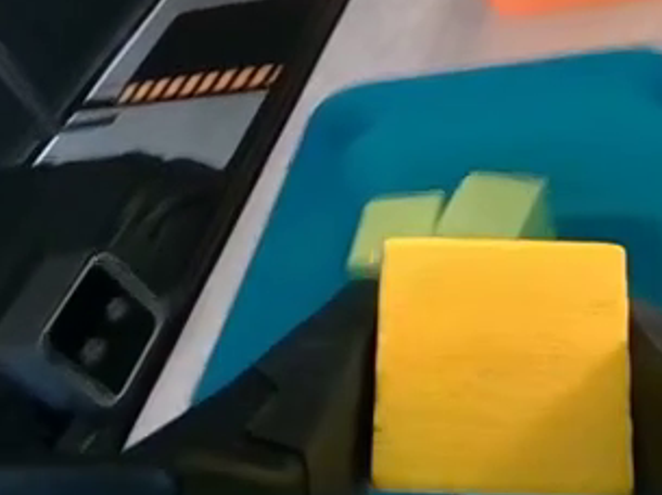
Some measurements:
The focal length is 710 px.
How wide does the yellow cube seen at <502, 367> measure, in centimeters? 3.1 centimeters
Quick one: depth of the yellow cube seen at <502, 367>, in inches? 3.4 inches
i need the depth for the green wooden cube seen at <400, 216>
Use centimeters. 25.0 centimeters
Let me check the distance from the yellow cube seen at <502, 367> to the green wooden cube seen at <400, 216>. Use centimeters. 16.5 centimeters
